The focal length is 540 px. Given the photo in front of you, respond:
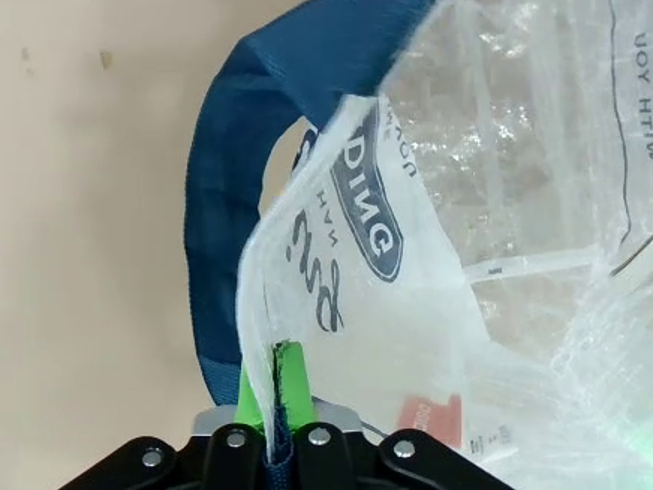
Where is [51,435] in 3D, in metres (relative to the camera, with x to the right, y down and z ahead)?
(-0.218, 0.153, 0.377)

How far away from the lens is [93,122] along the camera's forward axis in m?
0.327

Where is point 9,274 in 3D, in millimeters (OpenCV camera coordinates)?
(-225, 21, 341)

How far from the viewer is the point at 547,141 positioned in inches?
13.42

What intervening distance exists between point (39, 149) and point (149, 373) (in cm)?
17.9

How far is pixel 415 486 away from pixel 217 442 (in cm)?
4.1

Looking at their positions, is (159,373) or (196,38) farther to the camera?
(159,373)

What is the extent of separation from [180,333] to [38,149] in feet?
0.534

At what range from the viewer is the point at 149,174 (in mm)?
341

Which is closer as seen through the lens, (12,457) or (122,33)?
(122,33)

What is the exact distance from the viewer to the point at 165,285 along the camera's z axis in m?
0.361

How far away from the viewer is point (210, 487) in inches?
3.56

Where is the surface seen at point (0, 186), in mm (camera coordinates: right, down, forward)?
(-223, -41, 326)

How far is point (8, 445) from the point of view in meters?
0.373

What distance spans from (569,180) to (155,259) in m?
0.288

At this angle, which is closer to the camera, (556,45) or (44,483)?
(556,45)

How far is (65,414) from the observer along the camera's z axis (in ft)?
1.226

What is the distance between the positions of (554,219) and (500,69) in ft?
0.352

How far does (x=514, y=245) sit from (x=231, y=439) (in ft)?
0.969

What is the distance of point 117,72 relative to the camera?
32.1 centimetres

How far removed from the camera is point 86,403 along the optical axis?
14.74 inches
